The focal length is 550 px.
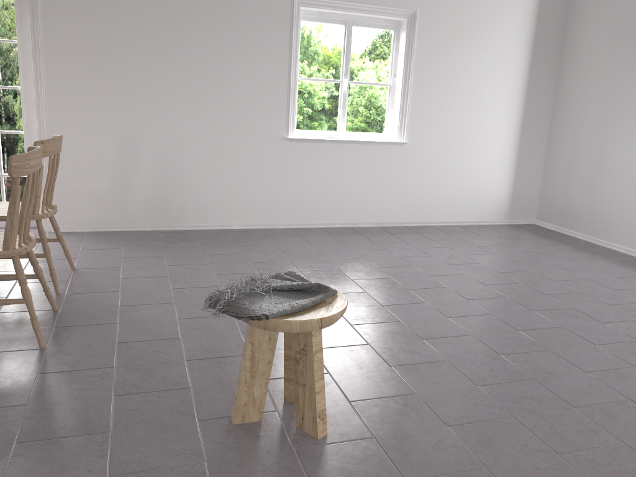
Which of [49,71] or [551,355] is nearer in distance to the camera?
[551,355]

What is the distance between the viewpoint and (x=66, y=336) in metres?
2.69

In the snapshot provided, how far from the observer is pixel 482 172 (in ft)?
19.2

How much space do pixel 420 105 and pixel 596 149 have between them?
1.76 meters

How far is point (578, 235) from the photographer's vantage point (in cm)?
559

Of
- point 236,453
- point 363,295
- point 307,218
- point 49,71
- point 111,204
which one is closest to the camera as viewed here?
point 236,453

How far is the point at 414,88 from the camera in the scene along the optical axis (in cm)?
537

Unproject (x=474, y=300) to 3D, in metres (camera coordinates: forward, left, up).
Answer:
(3.54, -1.00, -0.40)

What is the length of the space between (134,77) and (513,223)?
417 centimetres

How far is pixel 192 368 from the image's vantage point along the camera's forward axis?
245cm

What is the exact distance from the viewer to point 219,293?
1.98 metres

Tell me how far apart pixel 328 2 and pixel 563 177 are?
3012mm

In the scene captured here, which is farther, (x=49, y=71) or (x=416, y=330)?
(x=49, y=71)

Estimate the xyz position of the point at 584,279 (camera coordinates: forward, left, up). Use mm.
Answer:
(4149, -2010, -311)

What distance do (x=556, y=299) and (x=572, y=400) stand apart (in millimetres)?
1437

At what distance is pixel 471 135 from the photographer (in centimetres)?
569

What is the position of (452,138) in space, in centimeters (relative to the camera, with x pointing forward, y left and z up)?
(563, -137, 102)

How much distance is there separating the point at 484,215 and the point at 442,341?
3395 millimetres

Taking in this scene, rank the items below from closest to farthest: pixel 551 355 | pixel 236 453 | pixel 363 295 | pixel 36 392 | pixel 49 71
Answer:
pixel 236 453
pixel 36 392
pixel 551 355
pixel 363 295
pixel 49 71

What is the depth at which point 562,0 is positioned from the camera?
18.5 ft

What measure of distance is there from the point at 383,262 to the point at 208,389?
2286 millimetres

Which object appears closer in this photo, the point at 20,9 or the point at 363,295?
the point at 363,295

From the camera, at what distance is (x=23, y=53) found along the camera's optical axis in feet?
14.6
